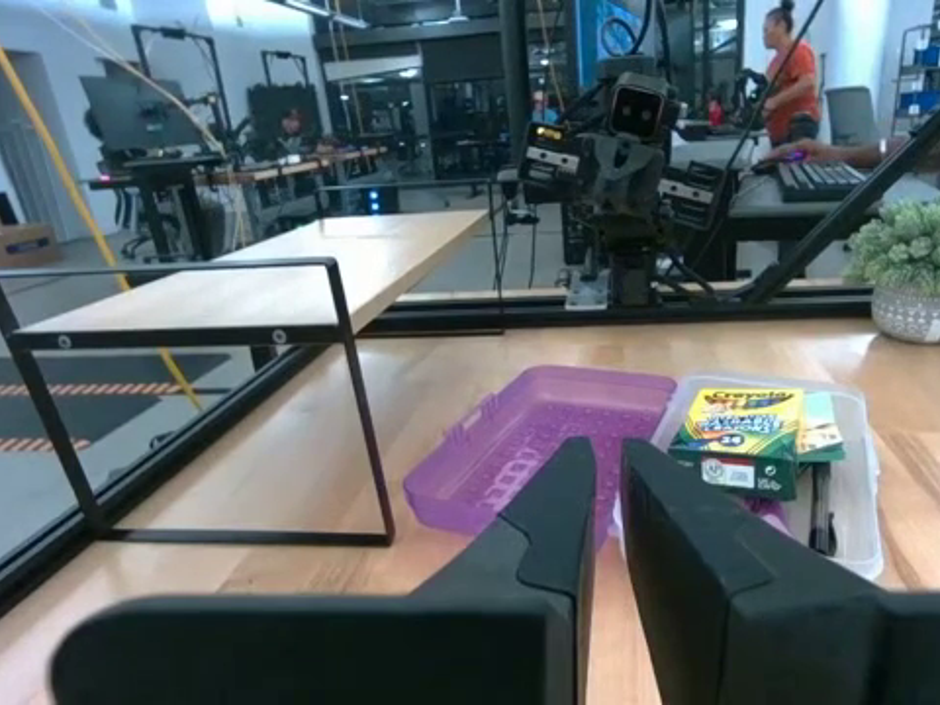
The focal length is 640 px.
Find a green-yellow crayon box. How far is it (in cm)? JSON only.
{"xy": [733, 441], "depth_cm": 37.8}
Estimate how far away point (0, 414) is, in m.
2.711
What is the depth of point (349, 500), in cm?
43.5
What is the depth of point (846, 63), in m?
4.174
